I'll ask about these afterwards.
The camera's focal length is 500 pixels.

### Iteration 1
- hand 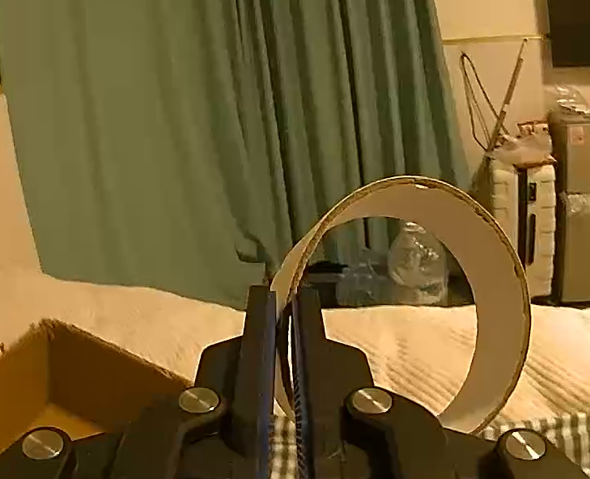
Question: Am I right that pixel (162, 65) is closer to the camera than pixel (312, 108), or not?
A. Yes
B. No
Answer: A.

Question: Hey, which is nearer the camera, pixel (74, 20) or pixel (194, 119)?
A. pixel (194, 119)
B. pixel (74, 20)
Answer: B.

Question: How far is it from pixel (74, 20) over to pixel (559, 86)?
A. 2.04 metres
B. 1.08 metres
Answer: A.

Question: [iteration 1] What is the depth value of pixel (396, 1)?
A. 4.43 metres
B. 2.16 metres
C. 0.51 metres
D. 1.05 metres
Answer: B.


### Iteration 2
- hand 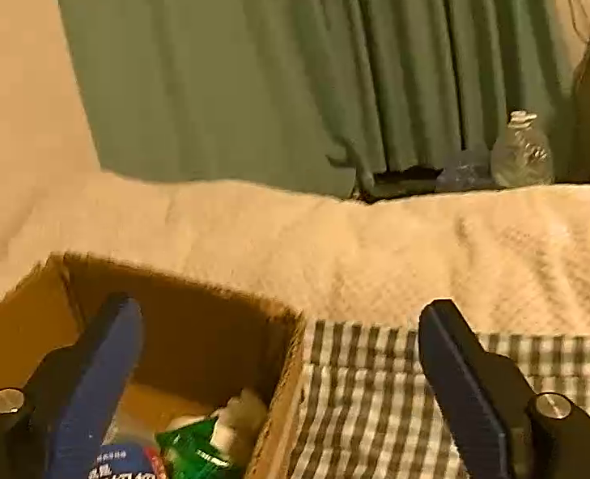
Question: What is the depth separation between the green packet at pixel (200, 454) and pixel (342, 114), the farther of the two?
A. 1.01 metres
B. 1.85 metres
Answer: B.

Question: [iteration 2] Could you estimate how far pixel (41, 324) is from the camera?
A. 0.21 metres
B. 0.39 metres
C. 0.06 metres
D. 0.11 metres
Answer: B.

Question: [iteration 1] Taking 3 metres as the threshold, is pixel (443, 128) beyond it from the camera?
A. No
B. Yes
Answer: A.

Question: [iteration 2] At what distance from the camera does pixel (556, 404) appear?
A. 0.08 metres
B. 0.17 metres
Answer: A.

